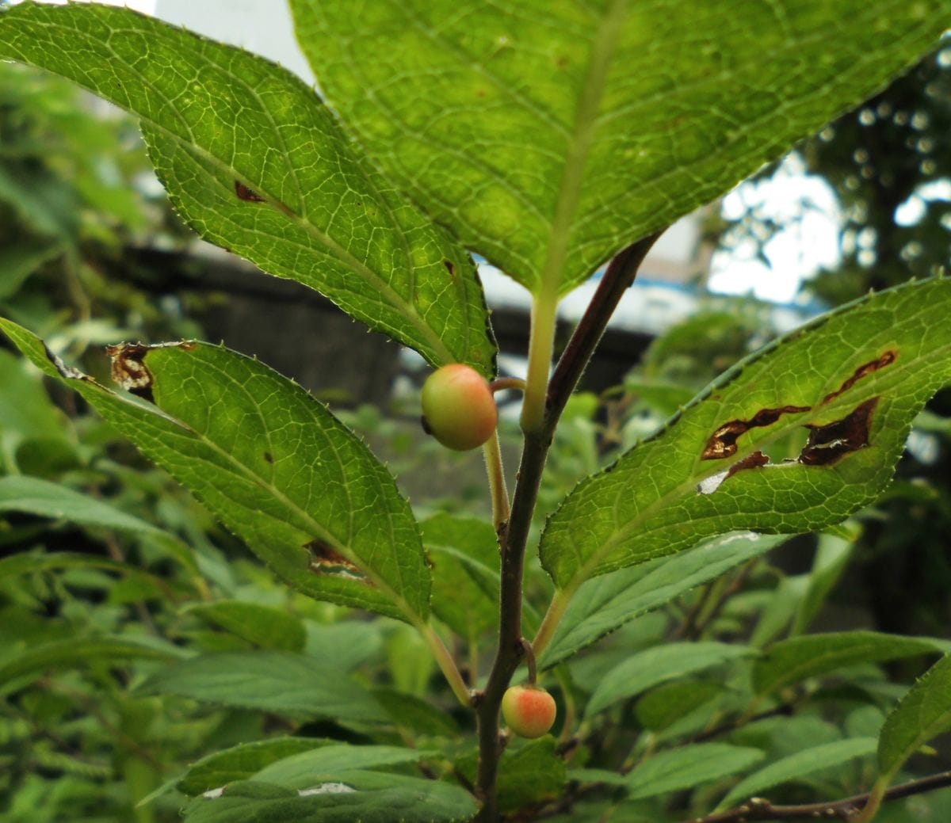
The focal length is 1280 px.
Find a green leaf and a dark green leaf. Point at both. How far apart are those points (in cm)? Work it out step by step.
Green leaf: at (338, 800), depth ≈ 16.0 cm
Dark green leaf: at (269, 685), depth ≈ 20.9 cm
Offset across the image ≈ 1.7 cm
Depth offset = 20.9 - 16.0 = 4.9 cm
Straight-line distance = sqrt(offset across the image^2 + depth offset^2) = sqrt(1.7^2 + 4.9^2) = 5.2 cm
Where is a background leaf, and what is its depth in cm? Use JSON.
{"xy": [647, 590], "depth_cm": 18.9}
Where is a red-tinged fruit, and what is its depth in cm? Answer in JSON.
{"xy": [458, 407], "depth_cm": 13.4}
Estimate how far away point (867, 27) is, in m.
0.119
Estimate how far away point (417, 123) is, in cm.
12.7
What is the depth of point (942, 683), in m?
0.177
